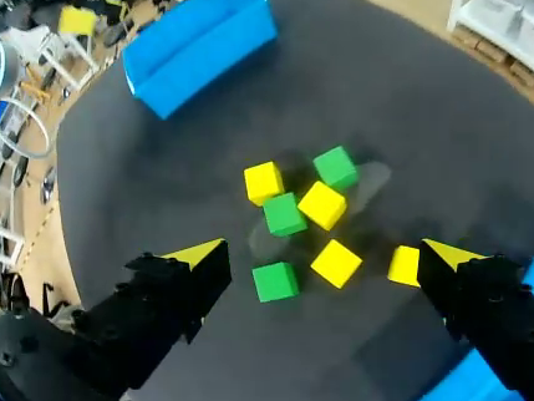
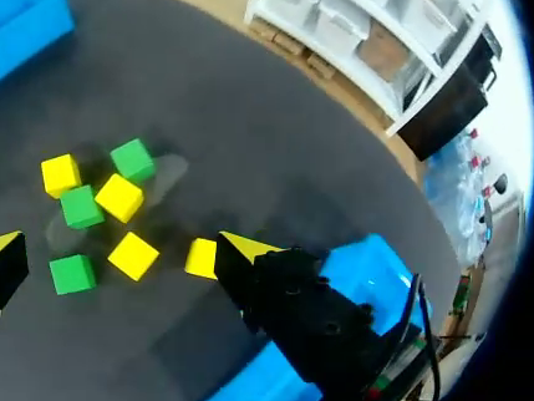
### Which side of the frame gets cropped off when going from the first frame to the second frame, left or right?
left

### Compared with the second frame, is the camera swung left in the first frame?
yes

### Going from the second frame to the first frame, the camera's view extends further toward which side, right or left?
left

